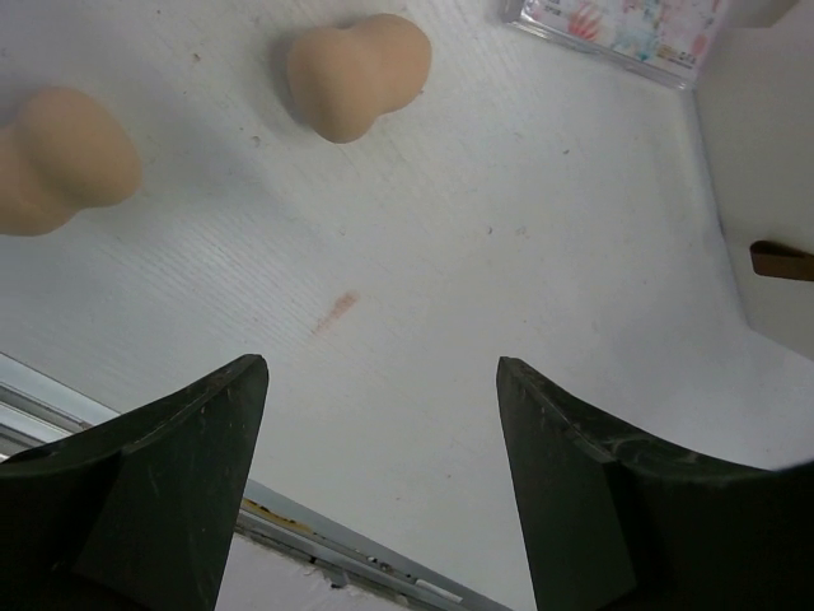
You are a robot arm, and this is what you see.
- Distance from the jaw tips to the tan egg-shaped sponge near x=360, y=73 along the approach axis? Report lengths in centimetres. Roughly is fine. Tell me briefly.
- 9 cm along the approach axis.
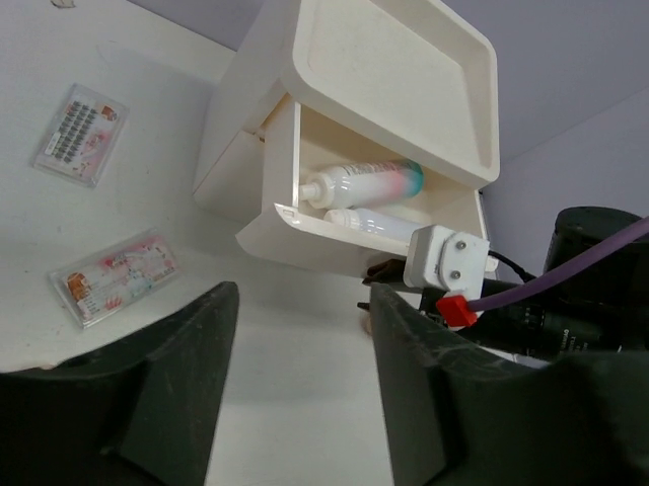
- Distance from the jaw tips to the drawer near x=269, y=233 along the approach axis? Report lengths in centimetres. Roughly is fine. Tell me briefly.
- 12 cm along the approach axis.
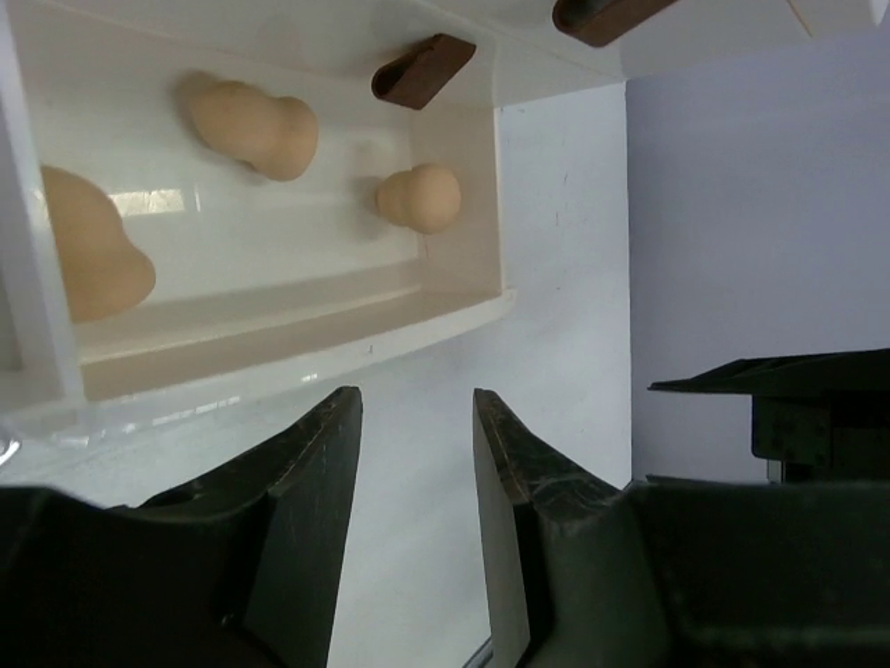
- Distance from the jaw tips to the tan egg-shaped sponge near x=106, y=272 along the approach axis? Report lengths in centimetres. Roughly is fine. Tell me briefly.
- 6 cm along the approach axis.
